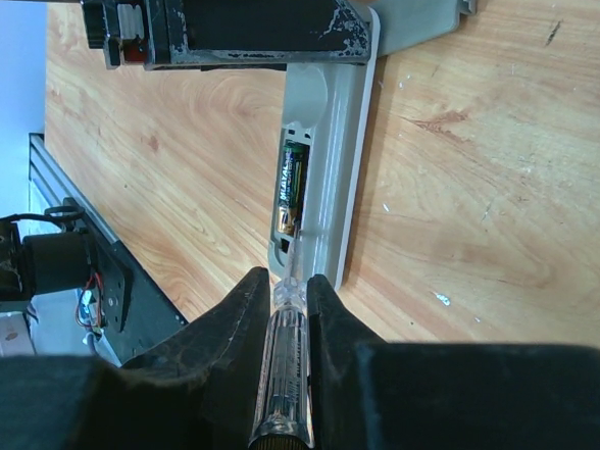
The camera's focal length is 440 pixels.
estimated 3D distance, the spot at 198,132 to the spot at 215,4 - 178 mm
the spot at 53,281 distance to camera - 443 mm
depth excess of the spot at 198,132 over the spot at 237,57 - 166 mm
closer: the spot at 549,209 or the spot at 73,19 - the spot at 549,209
